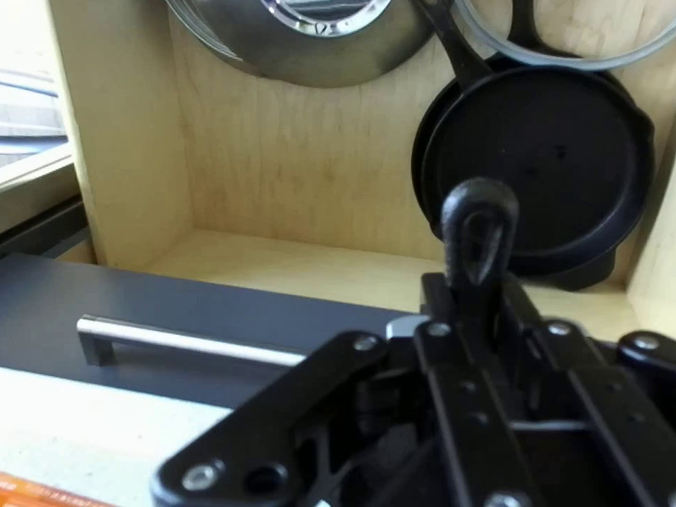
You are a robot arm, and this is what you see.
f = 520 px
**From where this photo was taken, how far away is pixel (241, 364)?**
About 0.35 meters

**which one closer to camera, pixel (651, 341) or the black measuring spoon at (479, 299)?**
Pixel (651, 341)

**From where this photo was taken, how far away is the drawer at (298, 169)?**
About 0.69 meters

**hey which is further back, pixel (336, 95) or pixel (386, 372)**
Pixel (336, 95)

